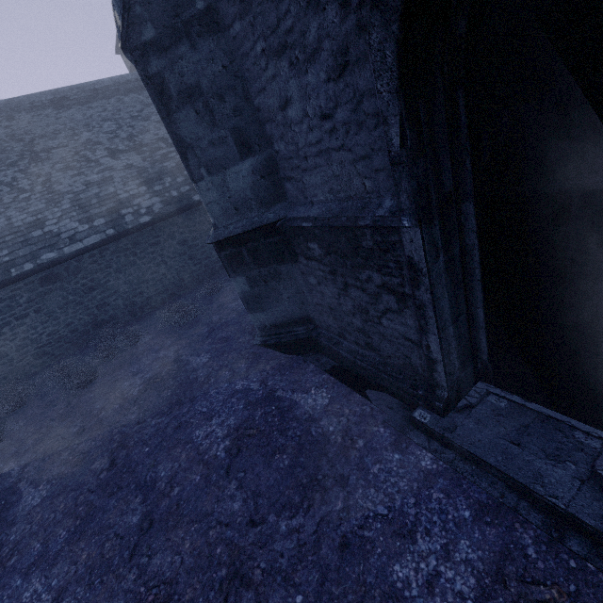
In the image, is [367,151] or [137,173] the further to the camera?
[137,173]

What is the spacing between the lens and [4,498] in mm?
4965

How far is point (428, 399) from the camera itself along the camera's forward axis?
11.0ft

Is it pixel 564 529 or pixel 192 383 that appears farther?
pixel 192 383

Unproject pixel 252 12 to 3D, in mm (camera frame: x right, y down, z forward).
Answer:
(-486, -2890, 3018)

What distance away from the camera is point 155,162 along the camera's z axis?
39.2ft

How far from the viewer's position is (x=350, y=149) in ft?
9.57

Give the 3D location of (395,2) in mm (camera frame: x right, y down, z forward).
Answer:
(547, -1745, 1759)

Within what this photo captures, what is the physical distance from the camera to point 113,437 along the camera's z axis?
538 centimetres

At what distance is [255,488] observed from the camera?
358 cm

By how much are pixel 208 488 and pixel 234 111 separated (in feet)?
15.8

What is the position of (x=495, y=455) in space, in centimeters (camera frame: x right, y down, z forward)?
(180, 144, 281)

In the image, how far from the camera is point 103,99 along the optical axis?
1377cm

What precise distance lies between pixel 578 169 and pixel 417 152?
3.25 feet

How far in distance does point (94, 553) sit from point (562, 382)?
5386mm

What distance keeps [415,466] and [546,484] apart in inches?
43.0

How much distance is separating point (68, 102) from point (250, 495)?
17743 millimetres

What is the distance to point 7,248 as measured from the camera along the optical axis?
30.8ft

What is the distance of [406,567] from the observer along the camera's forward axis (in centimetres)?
250

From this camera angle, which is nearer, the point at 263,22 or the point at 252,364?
the point at 263,22

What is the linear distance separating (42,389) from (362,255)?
32.2 feet

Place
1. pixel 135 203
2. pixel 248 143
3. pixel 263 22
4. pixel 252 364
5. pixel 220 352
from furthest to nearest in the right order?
pixel 135 203, pixel 220 352, pixel 252 364, pixel 248 143, pixel 263 22

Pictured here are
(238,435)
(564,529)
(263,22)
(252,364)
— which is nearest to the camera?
(564,529)
